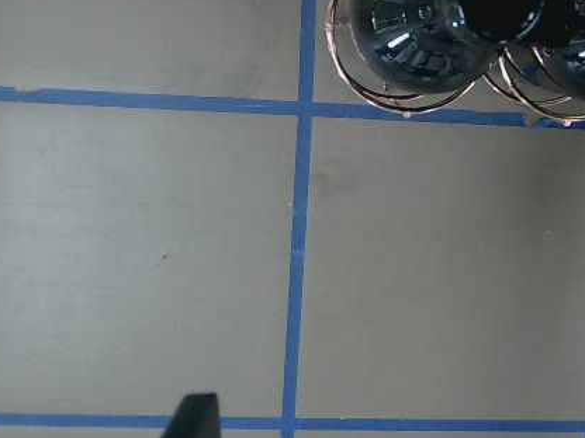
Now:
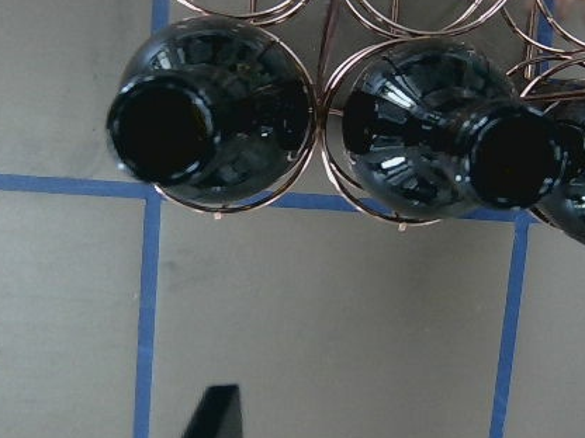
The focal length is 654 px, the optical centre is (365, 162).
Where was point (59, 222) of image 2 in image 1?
[221, 138]
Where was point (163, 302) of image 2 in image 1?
[314, 210]
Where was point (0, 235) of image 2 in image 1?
[169, 150]
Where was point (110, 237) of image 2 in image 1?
[266, 152]
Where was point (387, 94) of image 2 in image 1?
out of view
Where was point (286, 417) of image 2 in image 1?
[421, 313]
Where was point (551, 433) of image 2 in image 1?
out of view
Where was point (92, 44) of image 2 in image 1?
out of view
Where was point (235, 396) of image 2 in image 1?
on the gripper
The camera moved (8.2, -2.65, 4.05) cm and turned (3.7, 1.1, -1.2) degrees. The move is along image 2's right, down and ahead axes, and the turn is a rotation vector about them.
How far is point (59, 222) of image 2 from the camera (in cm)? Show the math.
Same point in image 1: (221, 138)
Lens distortion: small
Corrected for the turn = (221, 138) rotated by (-3.7, -1.1, 1.2) degrees = (208, 177)
Shift in x = 208 - 59 = 149 px
Pixels from centre = 208 - 365 = -157 px
Depth = (focal length * move right - pixels from centre * move ahead) / shift = (654 * 8.2 - (-157) * 4.05) / 149 = (5362.8 - (-635.85)) / 149 = 5998.65 / 149 = 40.3 cm
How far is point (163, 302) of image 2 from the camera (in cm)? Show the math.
Same point in image 1: (314, 210)
Lens distortion: small
Corrected for the turn = (314, 210) rotated by (-3.7, -1.1, 1.2) degrees = (300, 252)
Shift in x = 300 - 163 = 137 px
Pixels from centre = 300 - 365 = -65 px
Depth = (focal length * move right - pixels from centre * move ahead) / shift = (654 * 8.2 - (-65) * 4.05) / 137 = (5362.8 - (-263.25)) / 137 = 5626.05 / 137 = 41.1 cm
